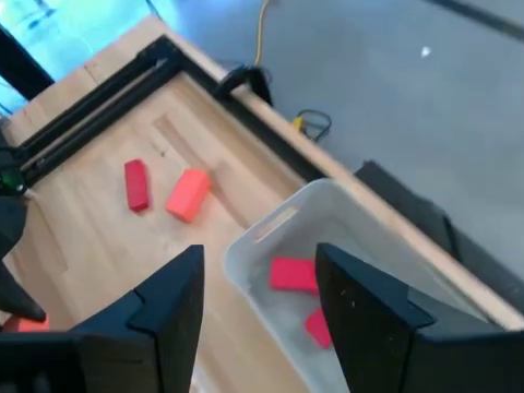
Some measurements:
If someone looks at a mirrored copy of this photo, which side, left or right, should they search for the red block at (134, 168)?
right
If the robot shifts sideways to the camera's left, does it go toward or away from the red block at (134, 168)?
toward
Does moving the smooth crimson block at (317, 328) a short way to the right in the image take it farther from the orange block at (191, 190)?
yes
If a plate must go to the right of both the orange block at (191, 190) and the smooth crimson block at (317, 328) in the image, which one must it go beside, the orange block at (191, 190) or the smooth crimson block at (317, 328)?
the smooth crimson block
